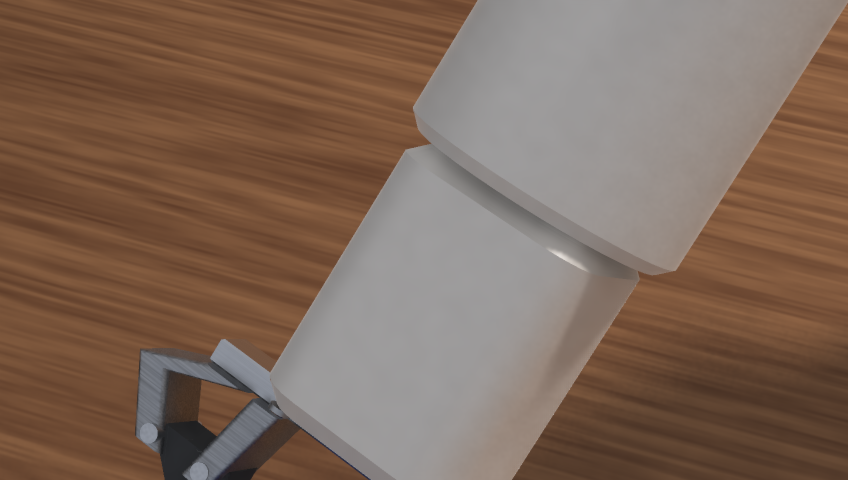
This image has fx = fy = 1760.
### By how much does the camera's distance to pixel x=318, y=269 exceed its distance to pixel x=208, y=467? Reply in plain English.
by 21.9 cm

### By how much does the camera's distance to pixel x=203, y=433 exceed its distance to pixel x=708, y=11? Reply in plain English.
by 6.7 cm

### By how much does the camera's distance to pixel x=570, y=442 exceed its distance to pixel x=543, y=411? Reply in plain English.
by 17.4 cm

### Range to pixel x=637, y=120? Reply in plain English.
Looks like 33.7 cm.

